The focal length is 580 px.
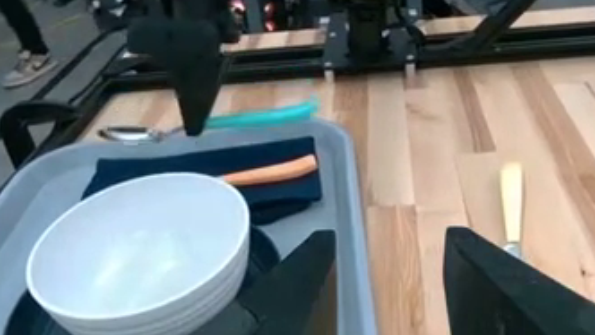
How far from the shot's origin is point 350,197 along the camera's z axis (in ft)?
1.687

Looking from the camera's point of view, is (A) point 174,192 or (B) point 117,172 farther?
(B) point 117,172

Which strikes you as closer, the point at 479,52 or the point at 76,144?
the point at 76,144

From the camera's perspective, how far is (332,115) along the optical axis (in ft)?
2.258

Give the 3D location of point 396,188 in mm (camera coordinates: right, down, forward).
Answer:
(95, 20, 549)

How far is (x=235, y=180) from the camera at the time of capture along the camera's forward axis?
1.848 ft

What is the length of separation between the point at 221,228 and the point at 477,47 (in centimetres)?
48.0

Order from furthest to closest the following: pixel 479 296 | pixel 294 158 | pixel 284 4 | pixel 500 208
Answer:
1. pixel 284 4
2. pixel 294 158
3. pixel 500 208
4. pixel 479 296

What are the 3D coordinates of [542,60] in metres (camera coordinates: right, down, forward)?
(0.323, -0.142, 0.740)

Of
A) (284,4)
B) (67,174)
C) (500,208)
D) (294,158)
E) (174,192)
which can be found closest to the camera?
(174,192)

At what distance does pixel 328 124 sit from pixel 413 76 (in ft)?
0.621

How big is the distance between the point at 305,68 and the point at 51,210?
36.6cm

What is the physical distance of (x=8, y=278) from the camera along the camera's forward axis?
513 mm

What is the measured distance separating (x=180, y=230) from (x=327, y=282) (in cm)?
38.6

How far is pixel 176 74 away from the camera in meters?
0.483

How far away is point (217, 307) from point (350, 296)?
0.341 feet

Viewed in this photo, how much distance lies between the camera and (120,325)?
0.347m

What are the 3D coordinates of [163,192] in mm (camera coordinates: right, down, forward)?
(-102, 19, 457)

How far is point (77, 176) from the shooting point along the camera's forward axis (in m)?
0.642

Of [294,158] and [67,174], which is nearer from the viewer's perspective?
[294,158]

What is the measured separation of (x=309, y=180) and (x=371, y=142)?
102 millimetres

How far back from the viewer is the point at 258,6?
2.316 m

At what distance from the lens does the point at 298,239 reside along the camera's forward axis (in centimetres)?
50.4
